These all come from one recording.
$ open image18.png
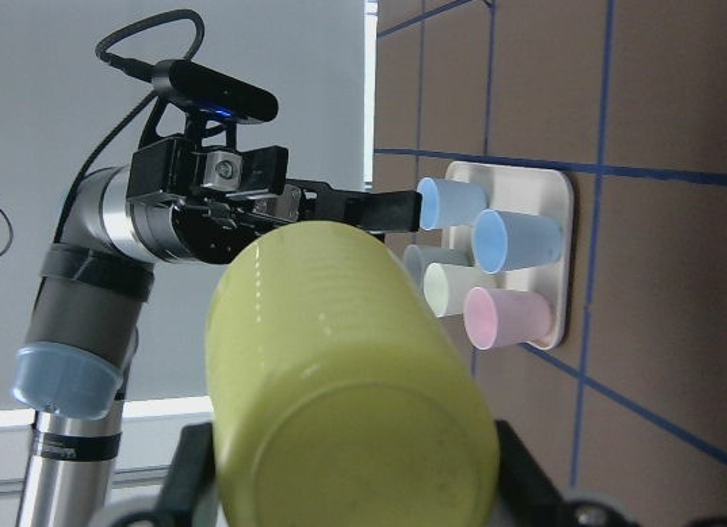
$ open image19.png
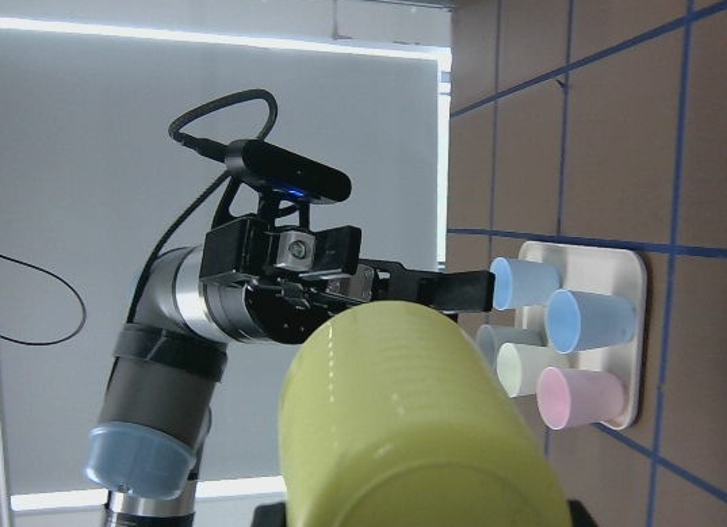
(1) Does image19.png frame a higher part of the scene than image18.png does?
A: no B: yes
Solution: B
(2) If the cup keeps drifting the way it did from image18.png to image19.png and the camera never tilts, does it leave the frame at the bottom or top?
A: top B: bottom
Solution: B
